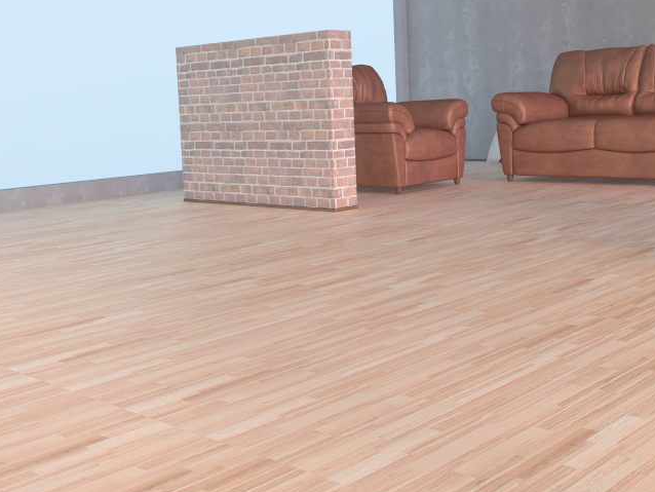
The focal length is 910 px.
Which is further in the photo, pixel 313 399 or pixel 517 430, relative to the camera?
pixel 313 399

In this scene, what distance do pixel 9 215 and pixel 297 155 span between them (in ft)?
6.41

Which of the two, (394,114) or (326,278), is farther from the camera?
(394,114)

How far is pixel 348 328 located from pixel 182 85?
12.8ft

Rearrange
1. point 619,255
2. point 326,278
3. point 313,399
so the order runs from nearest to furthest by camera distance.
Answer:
1. point 313,399
2. point 326,278
3. point 619,255

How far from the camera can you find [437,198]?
581 centimetres

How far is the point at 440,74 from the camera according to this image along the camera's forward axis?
29.8ft

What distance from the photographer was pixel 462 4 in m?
8.78

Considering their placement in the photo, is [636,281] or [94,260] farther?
[94,260]

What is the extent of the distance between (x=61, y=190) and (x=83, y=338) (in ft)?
13.5

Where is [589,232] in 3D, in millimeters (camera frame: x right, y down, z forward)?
(1196, -63, 4187)

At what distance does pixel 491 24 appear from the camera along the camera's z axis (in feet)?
28.2

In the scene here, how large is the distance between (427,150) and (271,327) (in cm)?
382

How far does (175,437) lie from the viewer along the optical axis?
5.98 ft

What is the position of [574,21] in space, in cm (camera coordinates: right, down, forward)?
(219, -200, 803)

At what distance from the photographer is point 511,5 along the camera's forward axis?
843 cm

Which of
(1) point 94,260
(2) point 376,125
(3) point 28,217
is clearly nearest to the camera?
(1) point 94,260

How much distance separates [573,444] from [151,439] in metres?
0.81

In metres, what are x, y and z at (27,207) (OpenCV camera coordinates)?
(-2.09, -0.26, 6.28)

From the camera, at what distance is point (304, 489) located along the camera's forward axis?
1.56 metres

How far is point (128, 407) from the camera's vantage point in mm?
2013

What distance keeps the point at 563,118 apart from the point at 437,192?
1102mm

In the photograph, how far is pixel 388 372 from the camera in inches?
86.5
